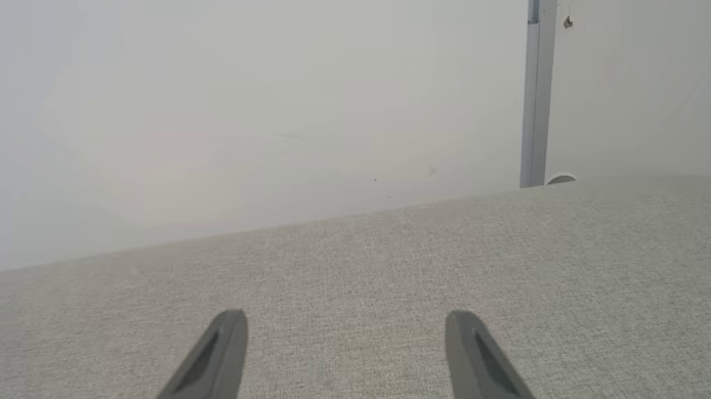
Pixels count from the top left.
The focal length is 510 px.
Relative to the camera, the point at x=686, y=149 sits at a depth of 62.6 centimeters.
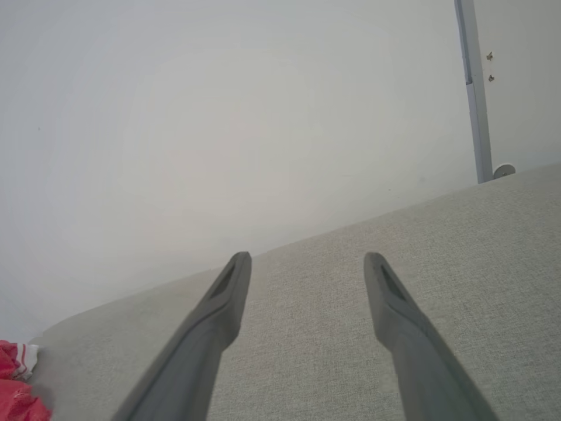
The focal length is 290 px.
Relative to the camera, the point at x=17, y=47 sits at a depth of 51.1 centimeters.
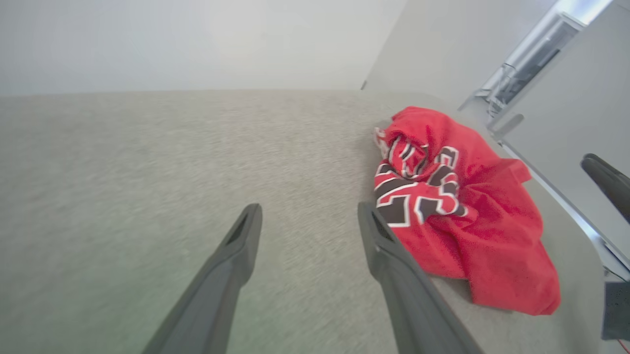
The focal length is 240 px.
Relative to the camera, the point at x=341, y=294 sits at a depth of 17.5 centimeters.
